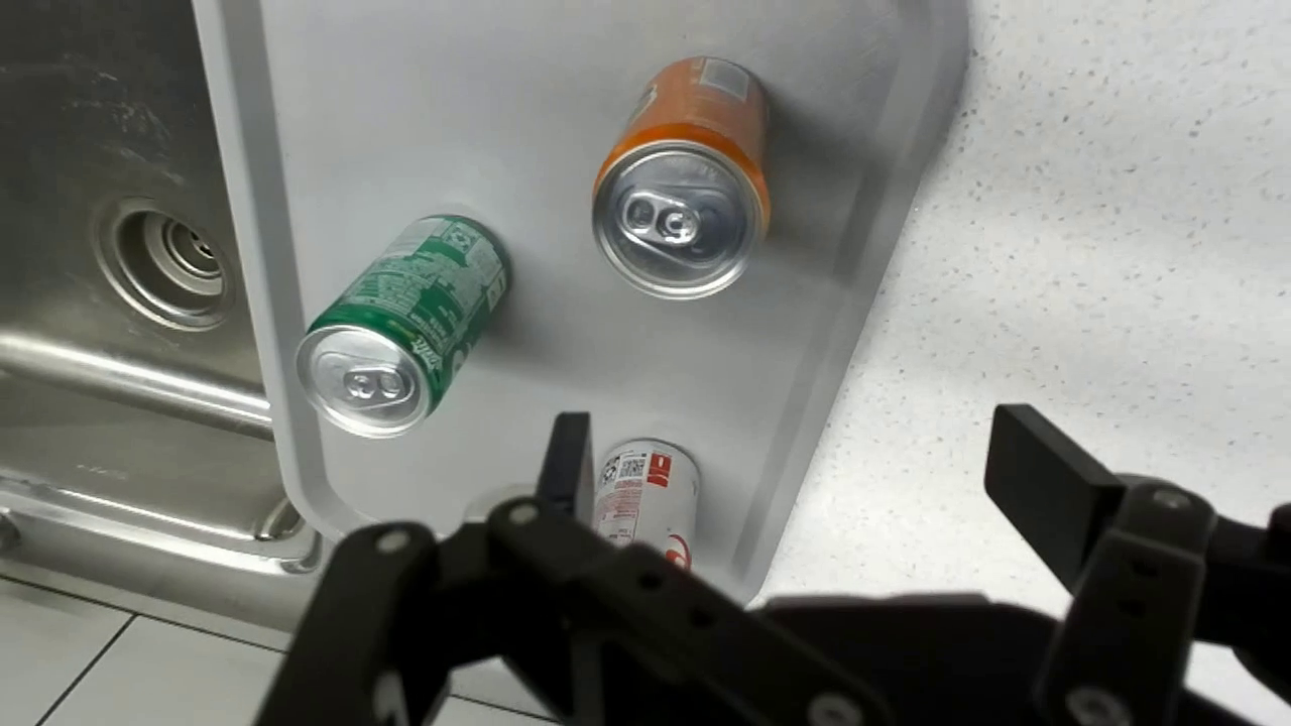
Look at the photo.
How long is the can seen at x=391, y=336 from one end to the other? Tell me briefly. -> around 112 mm
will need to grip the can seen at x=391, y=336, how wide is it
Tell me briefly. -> Close to 54 mm.
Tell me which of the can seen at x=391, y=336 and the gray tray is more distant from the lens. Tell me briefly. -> The gray tray is more distant.
